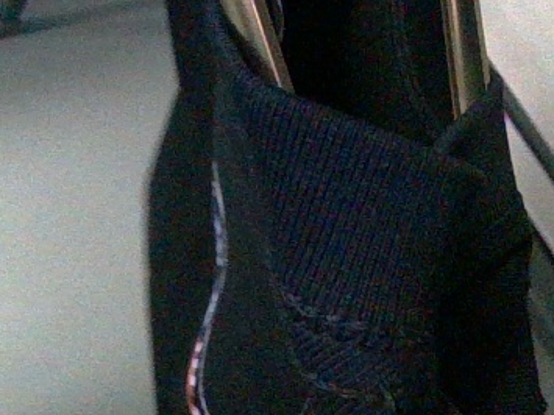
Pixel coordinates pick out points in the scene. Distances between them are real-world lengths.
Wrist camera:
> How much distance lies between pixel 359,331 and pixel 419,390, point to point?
0.4 in
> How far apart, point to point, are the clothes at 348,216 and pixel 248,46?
1.2 in
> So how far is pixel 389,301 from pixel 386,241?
0.3 in
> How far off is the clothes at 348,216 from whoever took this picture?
2.7 in
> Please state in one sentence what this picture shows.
The picture shows a close view of dark fabric with a ribbed knit section and a thin patterned trim, in front of a pale background.
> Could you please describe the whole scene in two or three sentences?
Dark, nearly black fabric fills much of the view, with a ribbed knit section in the middle and a narrow light and reddish trim running down its left side. Two pale tan or gold-coloured bars are visible at the top, against the dark material. The background is a plain light grey surface, and the image is dim and grainy.
